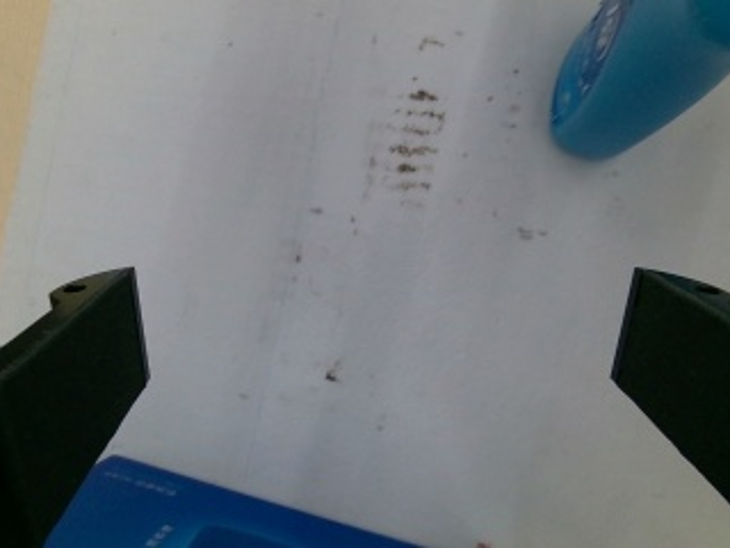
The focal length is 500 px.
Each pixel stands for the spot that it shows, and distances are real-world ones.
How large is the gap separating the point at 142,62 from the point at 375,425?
281 mm

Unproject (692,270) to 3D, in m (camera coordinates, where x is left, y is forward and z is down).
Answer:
(-0.185, 0.290, -0.002)

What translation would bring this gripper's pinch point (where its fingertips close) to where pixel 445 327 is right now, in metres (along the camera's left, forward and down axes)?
(-0.045, 0.187, 0.025)

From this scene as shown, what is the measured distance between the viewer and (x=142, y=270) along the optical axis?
318 mm

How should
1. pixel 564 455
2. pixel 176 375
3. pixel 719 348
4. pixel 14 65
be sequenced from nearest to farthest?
pixel 719 348 < pixel 564 455 < pixel 176 375 < pixel 14 65

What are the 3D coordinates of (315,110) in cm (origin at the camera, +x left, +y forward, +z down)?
(3.1, 31.0, -10.2)

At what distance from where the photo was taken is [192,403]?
31.3 centimetres

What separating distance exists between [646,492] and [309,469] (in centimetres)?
19.6

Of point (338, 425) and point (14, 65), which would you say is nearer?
point (338, 425)

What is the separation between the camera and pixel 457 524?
11.75 inches

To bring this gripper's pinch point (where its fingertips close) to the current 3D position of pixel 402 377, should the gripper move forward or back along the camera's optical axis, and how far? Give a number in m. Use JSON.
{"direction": "forward", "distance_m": 0.188}

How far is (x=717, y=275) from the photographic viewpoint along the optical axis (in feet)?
0.948

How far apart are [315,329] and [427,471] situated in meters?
0.108

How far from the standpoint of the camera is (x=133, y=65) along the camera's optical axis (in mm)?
321

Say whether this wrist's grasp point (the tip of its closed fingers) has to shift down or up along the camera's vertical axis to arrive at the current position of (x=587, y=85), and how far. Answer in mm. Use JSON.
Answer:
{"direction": "up", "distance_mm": 96}

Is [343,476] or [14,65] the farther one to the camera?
[14,65]

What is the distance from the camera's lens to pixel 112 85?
322mm

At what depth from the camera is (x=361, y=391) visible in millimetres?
304

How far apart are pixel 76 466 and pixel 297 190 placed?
0.826 feet

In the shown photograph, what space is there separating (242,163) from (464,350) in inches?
7.10

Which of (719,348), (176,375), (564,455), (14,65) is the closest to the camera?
(719,348)

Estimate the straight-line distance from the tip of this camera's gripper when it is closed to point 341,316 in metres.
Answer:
0.194

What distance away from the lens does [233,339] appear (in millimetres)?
312

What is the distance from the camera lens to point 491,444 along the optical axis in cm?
29.7

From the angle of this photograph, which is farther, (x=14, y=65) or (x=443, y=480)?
(x=14, y=65)

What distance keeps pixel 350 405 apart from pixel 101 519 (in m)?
0.146

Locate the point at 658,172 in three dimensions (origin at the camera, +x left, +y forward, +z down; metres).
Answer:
(-0.167, 0.292, -0.058)
